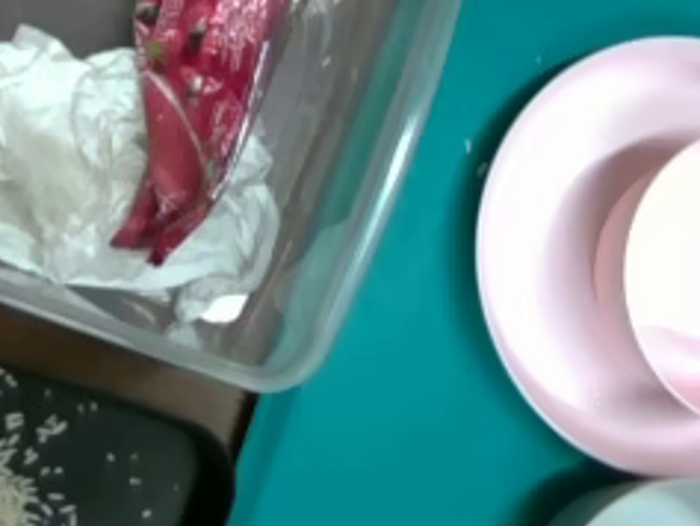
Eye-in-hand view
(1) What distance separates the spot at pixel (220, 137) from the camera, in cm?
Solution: It's about 34.3 cm away.
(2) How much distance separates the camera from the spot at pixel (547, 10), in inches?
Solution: 16.9 in from the camera.
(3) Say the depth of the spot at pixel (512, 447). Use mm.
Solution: Its depth is about 423 mm.
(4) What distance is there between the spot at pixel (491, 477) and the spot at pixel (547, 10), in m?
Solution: Around 0.204 m, point to point.
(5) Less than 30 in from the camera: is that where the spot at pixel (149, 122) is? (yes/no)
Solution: Yes
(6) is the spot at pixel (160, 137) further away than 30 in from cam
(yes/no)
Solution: No
